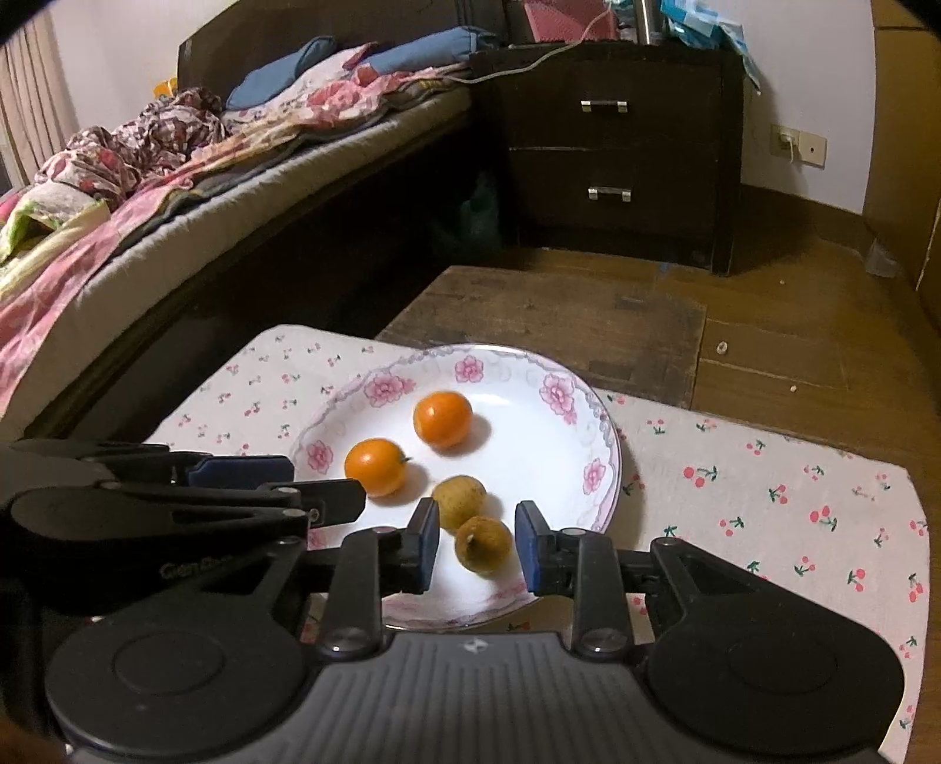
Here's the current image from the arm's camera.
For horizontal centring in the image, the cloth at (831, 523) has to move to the left.
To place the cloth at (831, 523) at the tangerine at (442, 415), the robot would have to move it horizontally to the left in the image.
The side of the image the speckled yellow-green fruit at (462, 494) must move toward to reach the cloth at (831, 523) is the right.
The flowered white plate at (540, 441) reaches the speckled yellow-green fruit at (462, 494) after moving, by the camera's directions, 4.4 cm left, 2.3 cm down and 4.0 cm back.
